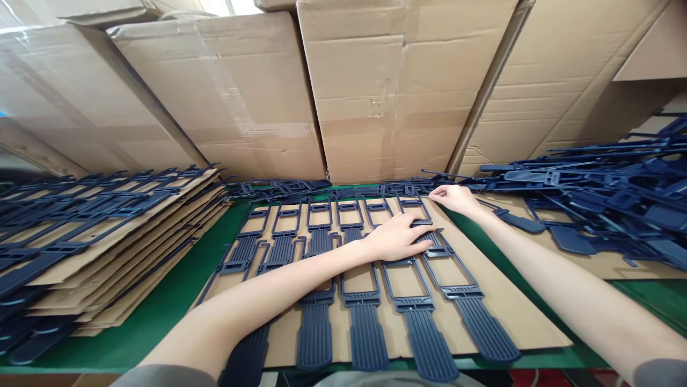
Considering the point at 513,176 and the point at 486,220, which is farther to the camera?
the point at 513,176

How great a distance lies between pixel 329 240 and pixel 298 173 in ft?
1.091

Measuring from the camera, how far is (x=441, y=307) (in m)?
0.222

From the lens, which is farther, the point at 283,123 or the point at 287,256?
the point at 283,123

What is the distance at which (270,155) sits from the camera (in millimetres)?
500

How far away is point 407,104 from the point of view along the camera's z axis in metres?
0.380

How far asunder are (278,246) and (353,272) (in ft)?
0.508

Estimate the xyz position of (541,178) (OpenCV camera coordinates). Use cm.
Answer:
(43.2, -4.5, 37.5)

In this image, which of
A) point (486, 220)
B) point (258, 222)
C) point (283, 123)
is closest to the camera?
point (486, 220)

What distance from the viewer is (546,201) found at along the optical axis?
1.237 feet

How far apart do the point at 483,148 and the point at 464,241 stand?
0.340 m

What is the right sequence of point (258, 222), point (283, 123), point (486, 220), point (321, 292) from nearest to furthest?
1. point (321, 292)
2. point (486, 220)
3. point (258, 222)
4. point (283, 123)

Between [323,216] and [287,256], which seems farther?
[323,216]

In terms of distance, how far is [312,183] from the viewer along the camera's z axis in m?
0.535

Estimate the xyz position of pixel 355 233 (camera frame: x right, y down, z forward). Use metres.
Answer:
(0.016, 0.107, 0.339)

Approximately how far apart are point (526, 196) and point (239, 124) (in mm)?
736

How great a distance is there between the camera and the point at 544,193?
1.248ft

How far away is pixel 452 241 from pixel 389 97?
40.8 cm

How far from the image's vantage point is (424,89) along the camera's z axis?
35.3 cm

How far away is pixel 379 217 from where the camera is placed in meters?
0.382

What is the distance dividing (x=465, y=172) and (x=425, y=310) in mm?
458

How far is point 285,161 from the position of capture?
518 mm

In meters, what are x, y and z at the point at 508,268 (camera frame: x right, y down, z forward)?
(0.251, 0.155, 0.263)
